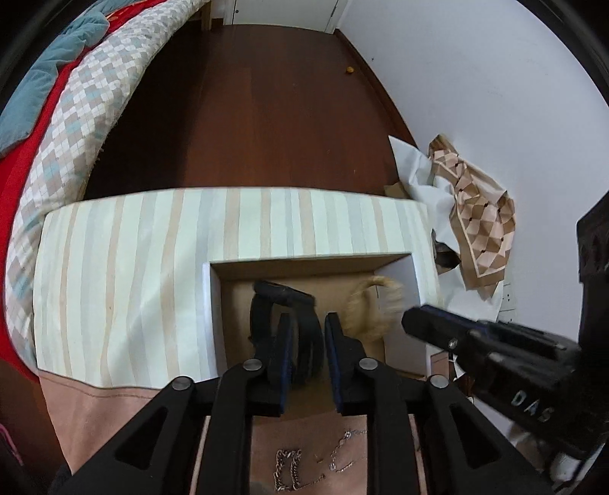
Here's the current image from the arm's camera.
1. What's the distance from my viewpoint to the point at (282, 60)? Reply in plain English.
Roughly 1.003 meters from the viewpoint.
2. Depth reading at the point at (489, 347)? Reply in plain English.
0.076 meters.
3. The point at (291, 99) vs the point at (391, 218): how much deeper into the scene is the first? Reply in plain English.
0.613 meters farther.
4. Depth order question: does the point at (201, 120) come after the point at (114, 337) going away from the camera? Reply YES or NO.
YES.
